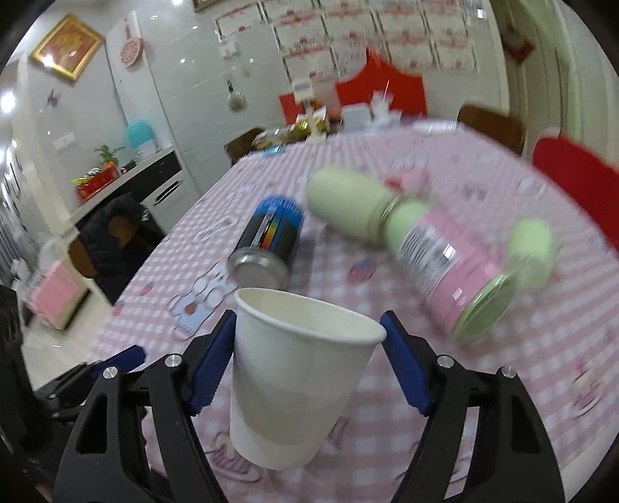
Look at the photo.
Q1. how far is point [257, 130] from point [213, 277] in real life
A1. 98.4 centimeters

Q2. In this picture, how far from the camera is point [121, 332]?
A2. 25.4 centimeters

Q3. Say the depth of point [292, 116].
A3. 102.0 centimeters

Q4. What's the depth of point [257, 130] in this frame?
A4. 104.6 centimeters

Q5. delta depth point [293, 155] vs point [213, 277]?
A5. 37.4 centimeters

Q6. Tell me: point [182, 94] or point [275, 223], which is nearer the camera?
A6. point [275, 223]

